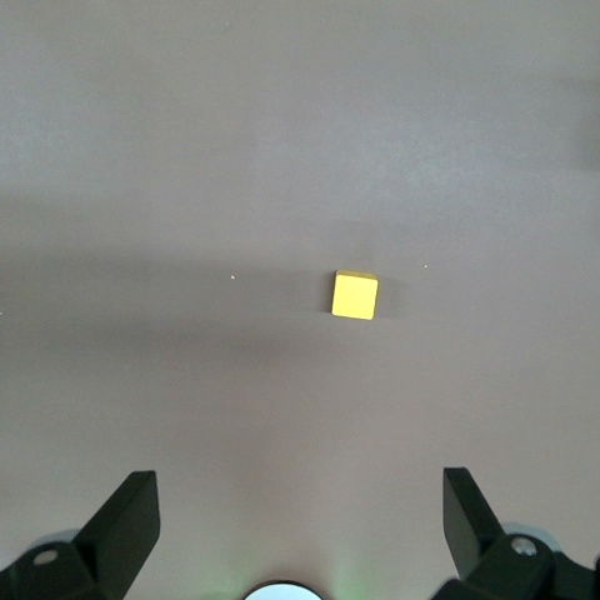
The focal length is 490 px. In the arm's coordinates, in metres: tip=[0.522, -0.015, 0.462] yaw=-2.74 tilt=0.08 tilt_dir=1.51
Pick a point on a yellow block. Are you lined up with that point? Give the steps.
Yellow block: pixel (356, 288)
Where the gripper would land: (333, 282)
Offset right in the picture ≈ 0.029 m
Offset up in the picture ≈ 0.001 m
Picture right, in the arm's axes = (cos(yaw), sin(yaw)) = (cos(-2.74), sin(-2.74)) = (-0.920, -0.391)
Picture up, in the arm's axes = (-sin(yaw), cos(yaw)) = (0.391, -0.920)
Move = offset right × picture right + offset up × picture up = 0.029 × (-0.920, -0.391) + 0.001 × (0.391, -0.920) = (-0.026, -0.012) m
New position = tip + move = (0.522, -0.015) + (-0.026, -0.012) = (0.496, -0.027) m
Length of the move = √((-0.026)² + (-0.012)²) = 0.029 m
Lined up (within 0.02 m)? 0.029 ≥ 0.02, so no
